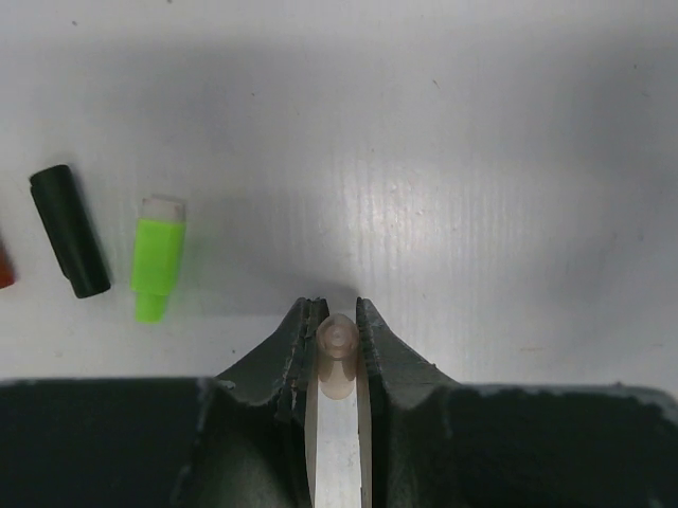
Let me know the depth of point [11, 240]. Report lengths in cm.
Answer: The z-distance from the camera to point [11, 240] is 13.5 cm.
So how far away from us is point [343, 351] in this picture? Report lengths in cm.
Answer: The camera sees point [343, 351] at a depth of 11.9 cm.
Depth estimate for point [429, 271], please. Report lengths in cm.
Answer: The range from the camera to point [429, 271] is 15.6 cm.
